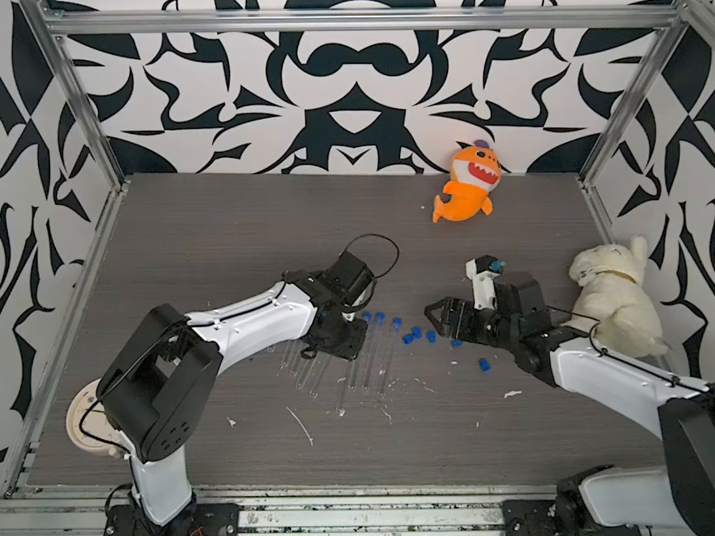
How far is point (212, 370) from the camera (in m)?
0.47
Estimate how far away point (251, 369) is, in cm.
92.7
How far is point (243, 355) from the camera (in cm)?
55.5
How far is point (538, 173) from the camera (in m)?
1.29
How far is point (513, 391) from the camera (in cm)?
89.7
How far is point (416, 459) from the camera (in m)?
0.82
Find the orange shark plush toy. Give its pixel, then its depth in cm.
(475, 170), 114.2 cm
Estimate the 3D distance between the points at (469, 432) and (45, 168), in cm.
94.9
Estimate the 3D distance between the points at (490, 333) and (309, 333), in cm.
30.4
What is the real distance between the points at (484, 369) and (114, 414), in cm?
66.3
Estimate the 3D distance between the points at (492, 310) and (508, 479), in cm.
27.4
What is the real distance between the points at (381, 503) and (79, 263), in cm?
82.3
